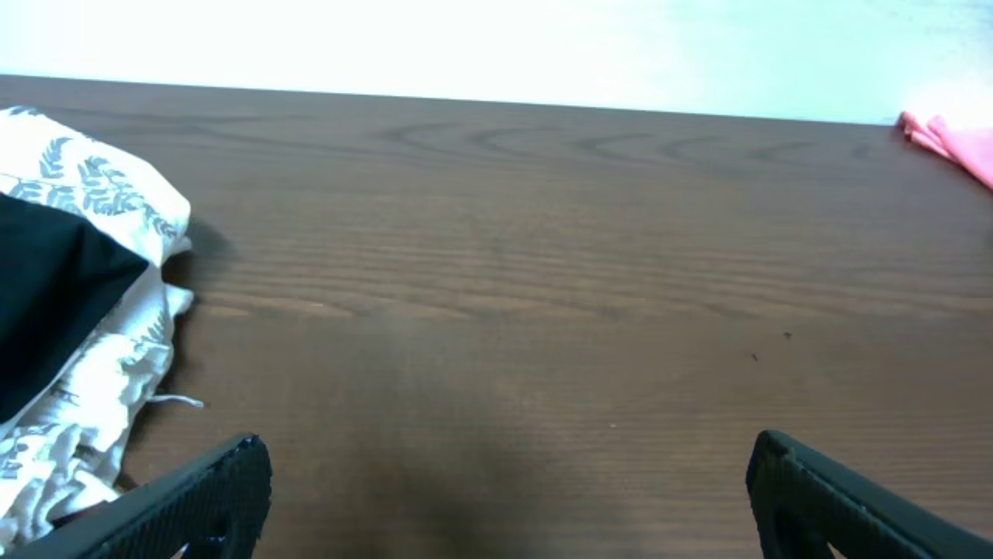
remaining gripper advance to the black garment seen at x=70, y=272?
(A) 12.1 centimetres
(B) 20.8 centimetres
A
Work out how far left or right the black garment is from the claw.
(A) 18.3 centimetres left
(B) 18.3 centimetres right
A
